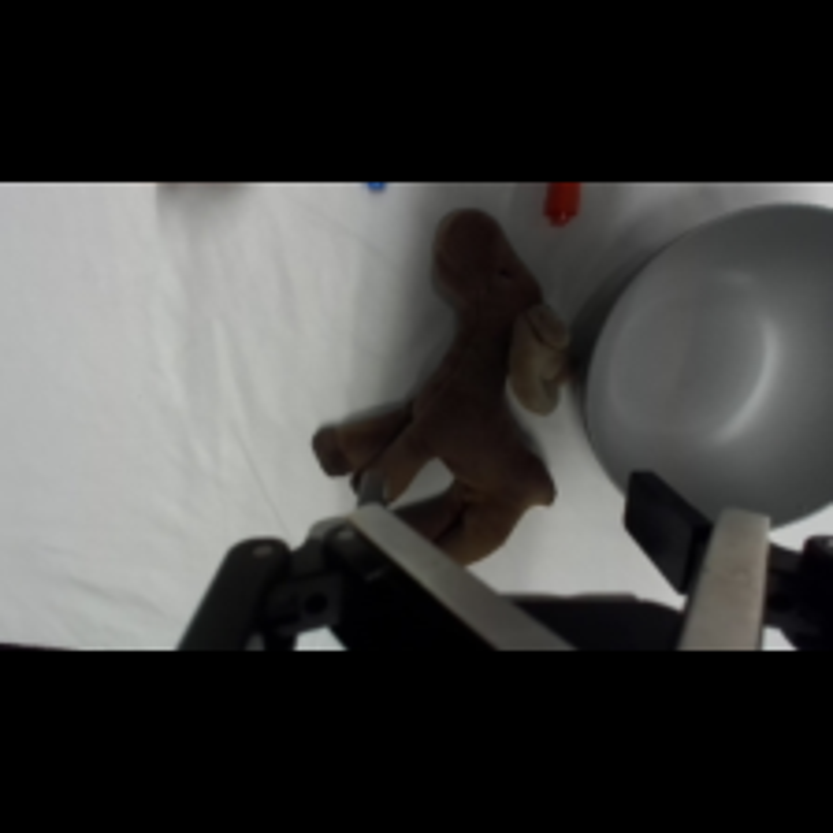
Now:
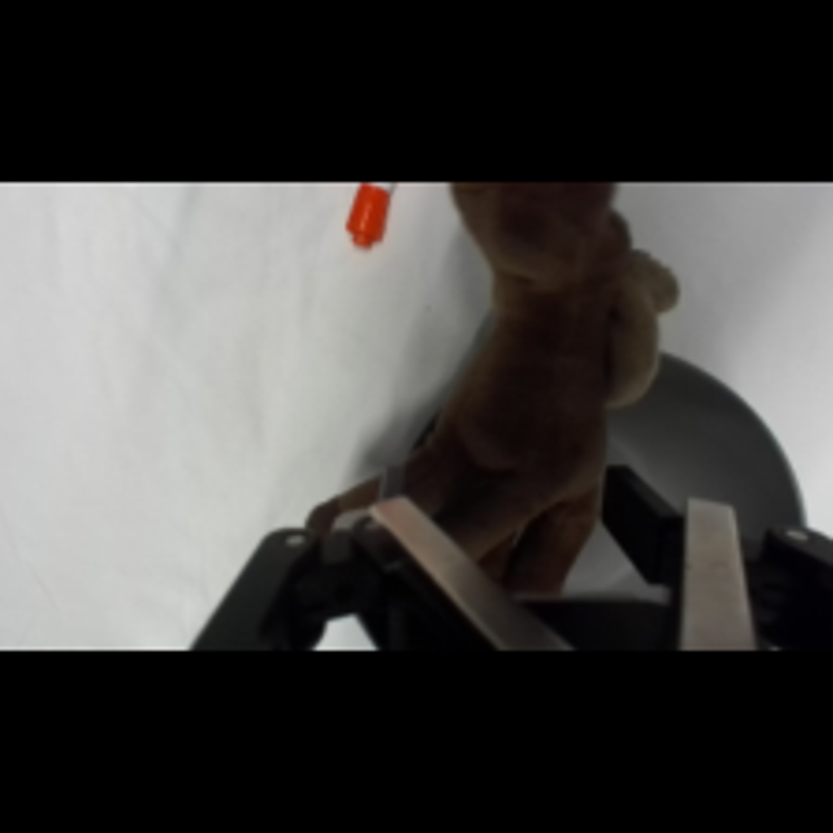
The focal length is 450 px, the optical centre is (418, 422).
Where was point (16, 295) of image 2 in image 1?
[266, 343]
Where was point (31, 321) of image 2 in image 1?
[282, 362]
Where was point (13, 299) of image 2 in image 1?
[264, 347]
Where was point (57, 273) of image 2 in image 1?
[297, 316]
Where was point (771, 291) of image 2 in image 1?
out of view
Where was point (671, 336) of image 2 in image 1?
out of view
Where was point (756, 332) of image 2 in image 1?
out of view
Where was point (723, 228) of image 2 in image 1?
out of view
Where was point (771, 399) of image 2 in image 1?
out of view
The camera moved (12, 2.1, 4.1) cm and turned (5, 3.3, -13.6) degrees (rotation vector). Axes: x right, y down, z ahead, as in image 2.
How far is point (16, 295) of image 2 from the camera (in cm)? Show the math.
In image 1: (266, 343)
Lens distortion: small
Without the rotation = (266, 343) rotated by (-5, -3.3, 13.6) degrees = (258, 345)
Disparity in x = 258 - 16 = 242 px
Pixels from centre = 258 - 418 = -160 px
Depth = (focal length * move right - pixels from centre * move ahead) / disparity = (450 * 12 - (-160) * 4.1) / 242 = (5400 - (-656)) / 242 = 6056 / 242 = 25.0 cm
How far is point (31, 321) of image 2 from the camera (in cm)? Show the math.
In image 1: (282, 362)
Lens distortion: small
Without the rotation = (282, 362) rotated by (-5, -3.3, 13.6) degrees = (269, 367)
Disparity in x = 269 - 31 = 238 px
Pixels from centre = 269 - 418 = -149 px
Depth = (focal length * move right - pixels from centre * move ahead) / disparity = (450 * 12 - (-149) * 4.1) / 238 = (5400 - (-610.9)) / 238 = 6010.9 / 238 = 25.3 cm
